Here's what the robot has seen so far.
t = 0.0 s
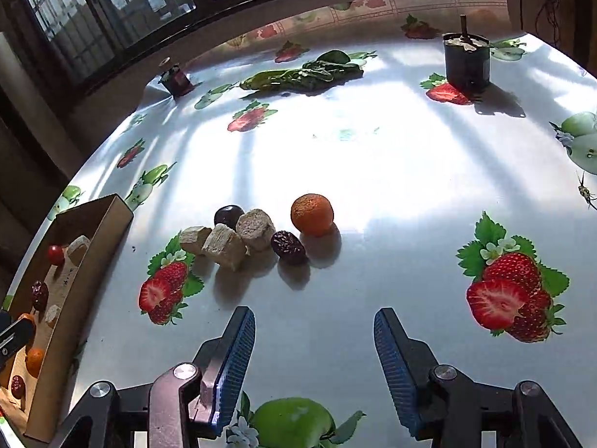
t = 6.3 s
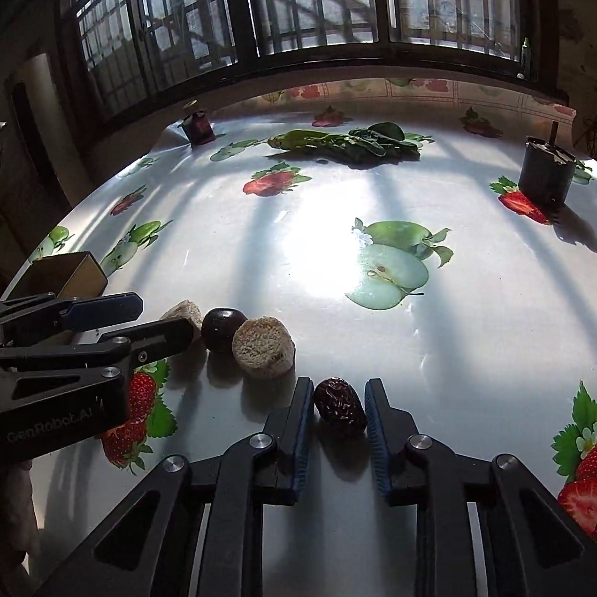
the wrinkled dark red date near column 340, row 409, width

around 0.018 m

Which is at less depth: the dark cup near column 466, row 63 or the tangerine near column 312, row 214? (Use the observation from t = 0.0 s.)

the tangerine

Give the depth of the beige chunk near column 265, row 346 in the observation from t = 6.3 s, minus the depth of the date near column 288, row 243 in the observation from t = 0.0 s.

-0.075 m

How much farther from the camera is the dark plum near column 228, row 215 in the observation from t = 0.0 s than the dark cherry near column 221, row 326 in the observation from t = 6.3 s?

0.099 m

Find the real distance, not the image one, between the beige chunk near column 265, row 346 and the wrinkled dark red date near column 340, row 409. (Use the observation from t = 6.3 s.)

around 0.045 m

